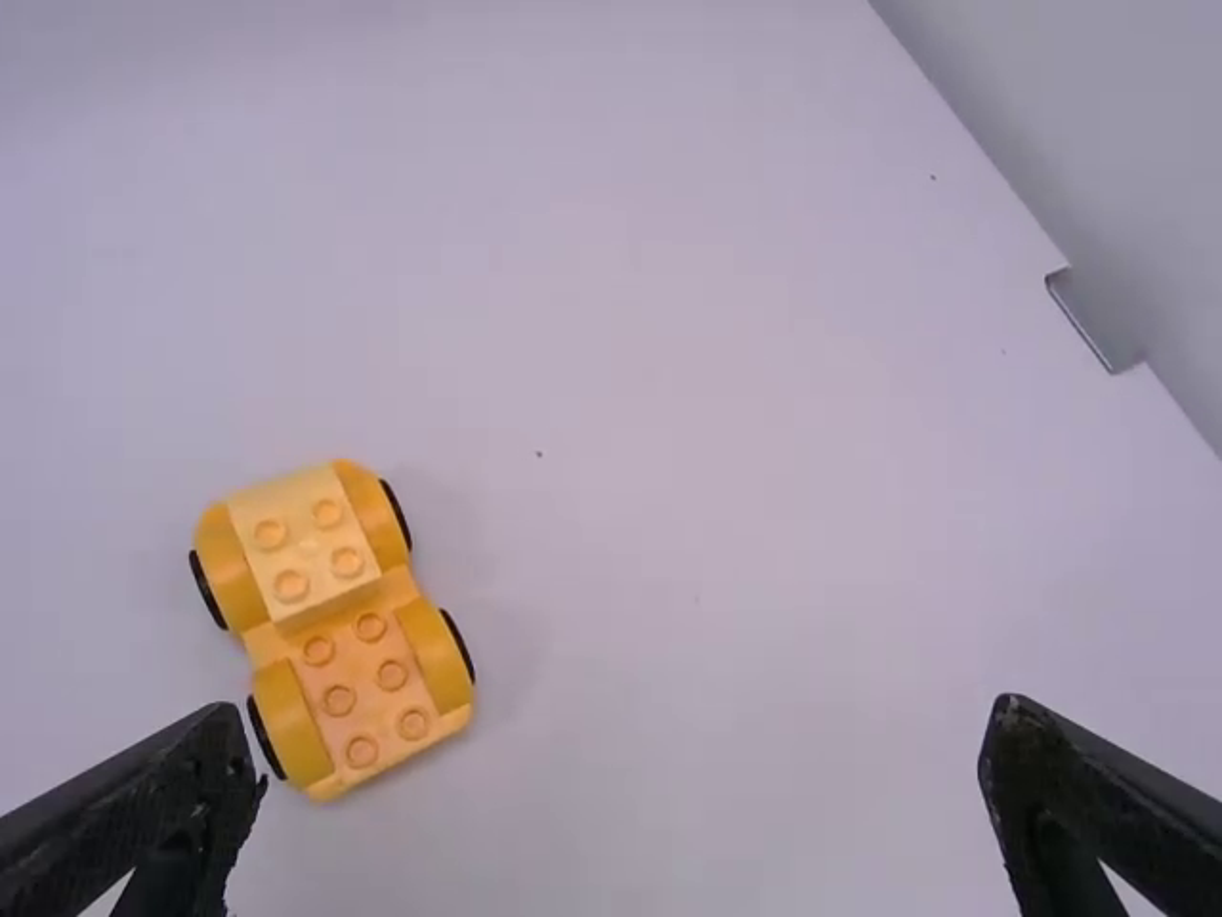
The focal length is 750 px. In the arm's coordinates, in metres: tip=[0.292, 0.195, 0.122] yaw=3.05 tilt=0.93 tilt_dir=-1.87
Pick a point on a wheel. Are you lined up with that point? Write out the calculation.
Wheel: at (197, 572)
Spot straight below the gripper: (482, 792)
Offset right in the image ≈ -0.090 m
Offset up in the image ≈ 0.056 m
Image right, in the arm's axes = (cos(yaw), sin(yaw)) = (cos(3.05), sin(3.05)) = (-0.996, 0.091)
Image up, in the arm's axes = (-sin(yaw), cos(yaw)) = (-0.091, -0.996)
Move = offset right × image right + offset up × image up = -0.090 × (-0.996, 0.091) + 0.056 × (-0.091, -0.996) = (0.085, -0.064) m
Goal = tip + move = (0.292, 0.195) + (0.085, -0.064) = (0.377, 0.131) m
Distance to move = √(0.085² + (-0.064)²) = 0.106 m
Lined up (within 0.02 m)? 0.106 ≥ 0.02, so no
